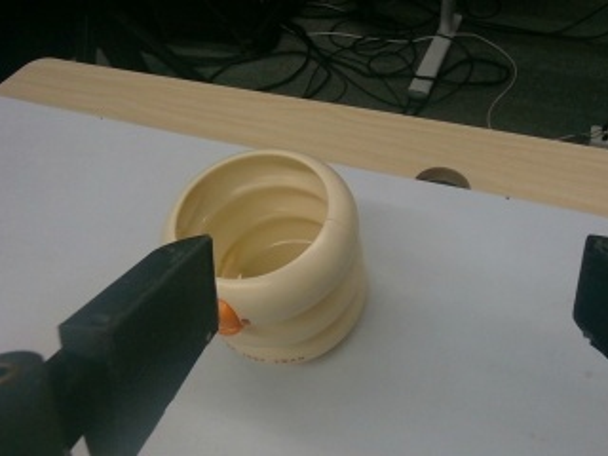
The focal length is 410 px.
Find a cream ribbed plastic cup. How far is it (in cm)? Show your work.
Pixel: (268, 202)
Opposite edges: (224, 162), (335, 343)
Size in pixels = √((335 − 224)² + (343 − 162)²) = 212 px
Real size ≈ 12.2 cm
Depth = focal length × real size ÷ size in pixels = 410 × 12.2 ÷ 212 = 23.6 cm
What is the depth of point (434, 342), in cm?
26.0
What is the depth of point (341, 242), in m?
0.198
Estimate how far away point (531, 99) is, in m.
1.340
